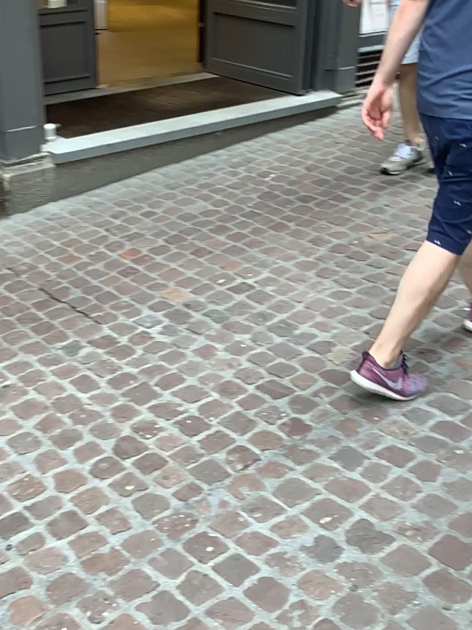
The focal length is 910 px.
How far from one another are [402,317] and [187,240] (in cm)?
144

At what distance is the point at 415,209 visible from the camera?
427 centimetres

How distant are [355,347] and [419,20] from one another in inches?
41.5

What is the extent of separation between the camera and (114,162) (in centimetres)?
464

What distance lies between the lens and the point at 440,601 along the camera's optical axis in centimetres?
208

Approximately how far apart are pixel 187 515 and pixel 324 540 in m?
0.37

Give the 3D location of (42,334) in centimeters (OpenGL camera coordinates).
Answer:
(-70, -7, -327)

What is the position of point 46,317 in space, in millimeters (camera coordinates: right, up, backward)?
(-710, -8, -3388)

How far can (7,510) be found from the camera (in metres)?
2.40

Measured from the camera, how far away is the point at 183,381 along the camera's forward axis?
2.98 m

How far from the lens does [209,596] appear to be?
6.94 ft

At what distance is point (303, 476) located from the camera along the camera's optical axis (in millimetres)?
2523

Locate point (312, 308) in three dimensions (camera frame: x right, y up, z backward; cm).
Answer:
(28, 2, -341)

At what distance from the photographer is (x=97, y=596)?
2.12 meters

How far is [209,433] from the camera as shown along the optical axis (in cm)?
272
